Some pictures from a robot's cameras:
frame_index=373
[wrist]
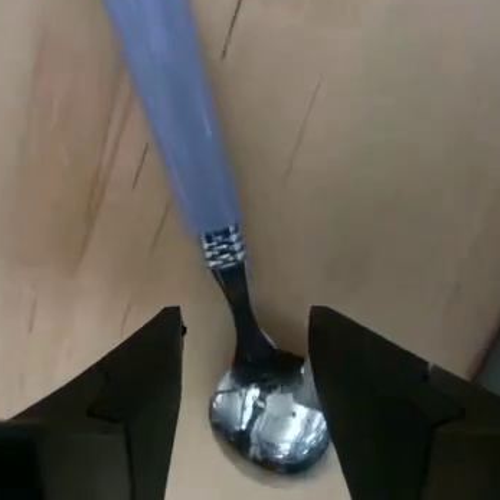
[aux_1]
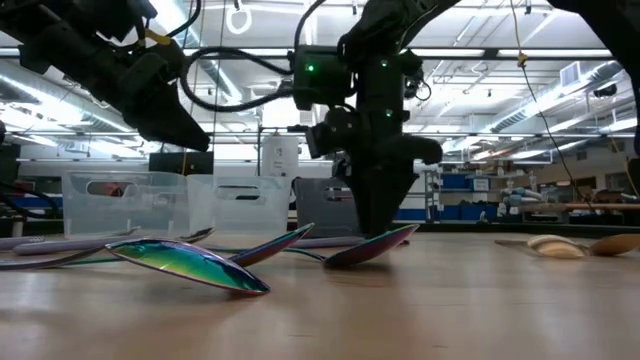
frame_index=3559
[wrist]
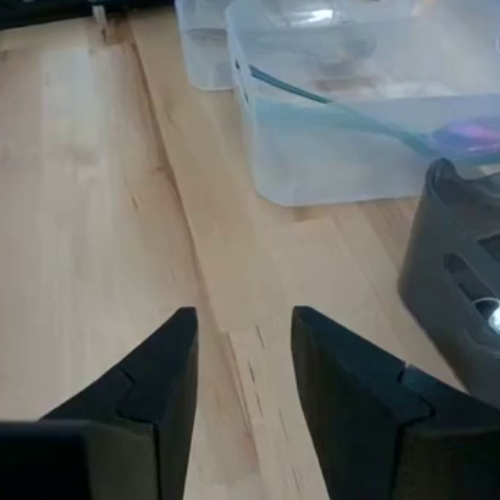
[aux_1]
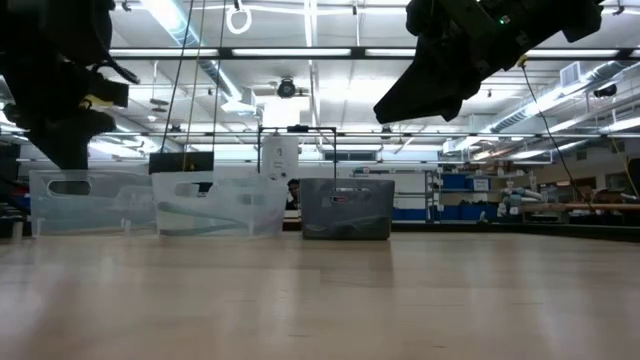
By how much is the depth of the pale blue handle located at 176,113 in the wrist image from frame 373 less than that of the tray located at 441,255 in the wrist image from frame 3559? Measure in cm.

12.5 cm

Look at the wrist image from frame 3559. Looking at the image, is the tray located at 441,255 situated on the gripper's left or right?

Right

